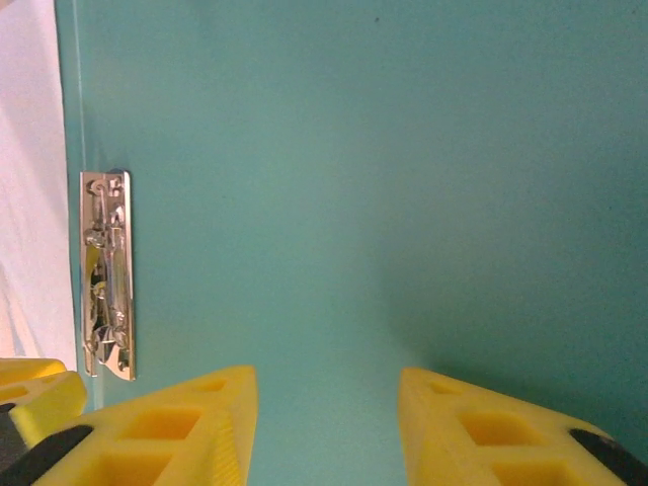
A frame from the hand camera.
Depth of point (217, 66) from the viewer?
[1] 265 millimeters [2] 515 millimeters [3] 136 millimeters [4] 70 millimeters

3

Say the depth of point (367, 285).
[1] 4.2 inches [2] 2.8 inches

1

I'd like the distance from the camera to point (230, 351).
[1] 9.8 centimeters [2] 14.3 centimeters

2

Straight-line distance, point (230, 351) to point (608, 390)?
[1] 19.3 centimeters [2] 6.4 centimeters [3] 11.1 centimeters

3

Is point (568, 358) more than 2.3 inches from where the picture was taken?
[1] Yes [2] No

1

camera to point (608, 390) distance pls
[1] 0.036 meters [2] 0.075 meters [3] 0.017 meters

2

